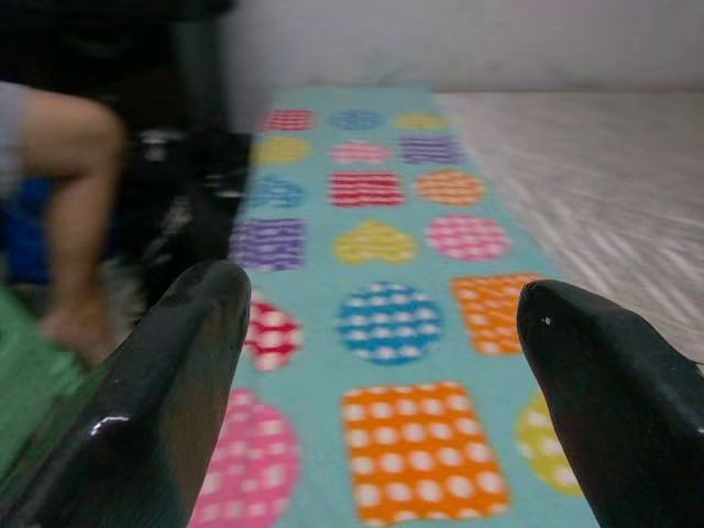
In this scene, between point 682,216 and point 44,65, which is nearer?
point 682,216

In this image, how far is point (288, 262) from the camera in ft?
2.168

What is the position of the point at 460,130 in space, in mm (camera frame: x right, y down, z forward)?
(251, -322, 1087)

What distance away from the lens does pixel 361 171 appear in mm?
890

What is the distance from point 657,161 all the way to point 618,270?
46.0cm

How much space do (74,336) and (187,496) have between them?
1003 mm

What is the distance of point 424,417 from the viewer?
18.12 inches

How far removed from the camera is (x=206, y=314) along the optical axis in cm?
7.6

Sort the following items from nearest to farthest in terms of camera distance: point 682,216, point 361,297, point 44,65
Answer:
1. point 361,297
2. point 682,216
3. point 44,65

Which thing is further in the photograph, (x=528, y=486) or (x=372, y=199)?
(x=372, y=199)

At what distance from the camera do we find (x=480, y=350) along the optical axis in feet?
1.744

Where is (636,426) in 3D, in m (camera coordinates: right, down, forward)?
(0.040, 0.023, 0.063)

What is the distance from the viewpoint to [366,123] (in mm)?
1084

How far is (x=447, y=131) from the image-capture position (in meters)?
1.062

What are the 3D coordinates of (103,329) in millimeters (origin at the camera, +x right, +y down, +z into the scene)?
(-542, 143, 949)

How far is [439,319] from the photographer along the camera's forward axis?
57.3cm

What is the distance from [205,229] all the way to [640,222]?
0.792 m

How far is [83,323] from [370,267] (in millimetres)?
647

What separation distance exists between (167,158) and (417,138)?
584mm

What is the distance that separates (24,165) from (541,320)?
969 mm

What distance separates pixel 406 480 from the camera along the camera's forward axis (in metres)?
0.408

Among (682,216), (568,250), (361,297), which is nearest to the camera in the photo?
(361,297)
